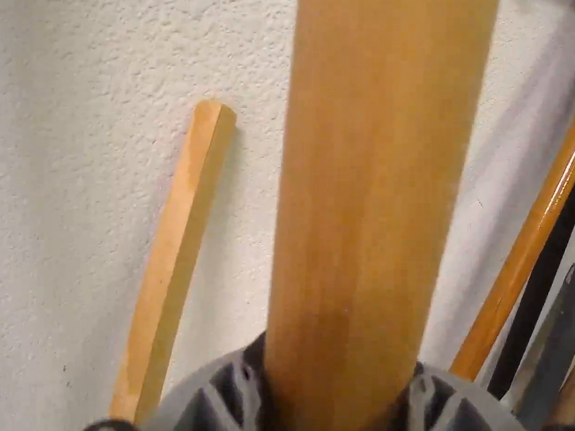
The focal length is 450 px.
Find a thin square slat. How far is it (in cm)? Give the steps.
Pixel: (175, 261)
Endpoints: (149, 254), (195, 267)
Apparent size = √((195 - 149)² + (267 - 254)²) = 48 px
Real size ≈ 2.6 cm
Distance from the camera = focal length × real size / apparent size = 450 × 2.6 / 48 = 24.4 cm
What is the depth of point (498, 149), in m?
0.451
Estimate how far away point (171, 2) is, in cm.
23.7
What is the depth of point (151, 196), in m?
0.284
